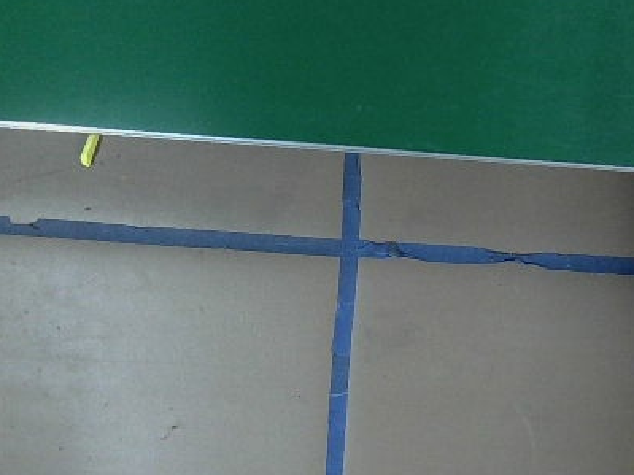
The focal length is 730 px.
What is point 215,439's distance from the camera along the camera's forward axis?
1.410 feet

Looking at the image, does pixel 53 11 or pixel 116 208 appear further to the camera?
pixel 116 208

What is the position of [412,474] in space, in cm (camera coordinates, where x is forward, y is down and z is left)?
(42.1, 13.9, -5.6)

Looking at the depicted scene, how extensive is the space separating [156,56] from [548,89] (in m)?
0.180

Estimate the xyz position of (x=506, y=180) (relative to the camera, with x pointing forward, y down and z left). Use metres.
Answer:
(0.408, -0.032, -0.106)

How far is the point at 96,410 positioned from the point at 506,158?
10.78 inches

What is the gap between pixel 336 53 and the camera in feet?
1.126

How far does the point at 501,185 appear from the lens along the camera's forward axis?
1.340 feet

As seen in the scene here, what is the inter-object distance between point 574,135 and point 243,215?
0.607 ft

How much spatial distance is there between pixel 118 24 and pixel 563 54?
20.4 centimetres

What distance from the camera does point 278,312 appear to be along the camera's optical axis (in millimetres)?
422

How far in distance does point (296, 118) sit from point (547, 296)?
0.178 meters

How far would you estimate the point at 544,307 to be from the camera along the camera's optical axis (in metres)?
0.410

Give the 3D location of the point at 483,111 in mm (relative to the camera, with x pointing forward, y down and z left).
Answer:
(338, -58, -77)

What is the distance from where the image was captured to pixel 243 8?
1.135ft

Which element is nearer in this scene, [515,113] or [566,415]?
[515,113]

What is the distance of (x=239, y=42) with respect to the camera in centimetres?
34.6

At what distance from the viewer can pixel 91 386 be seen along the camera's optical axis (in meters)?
0.434

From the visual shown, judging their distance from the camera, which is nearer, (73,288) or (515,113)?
(515,113)

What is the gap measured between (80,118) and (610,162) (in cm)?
24.5

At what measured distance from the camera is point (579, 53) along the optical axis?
0.336 m
